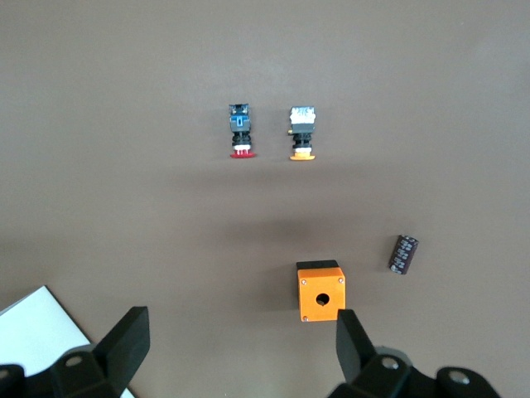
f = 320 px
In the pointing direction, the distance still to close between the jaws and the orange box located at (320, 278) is 33.0 cm.
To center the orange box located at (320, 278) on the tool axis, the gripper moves 9.9 cm to the right and 10.2 cm down.
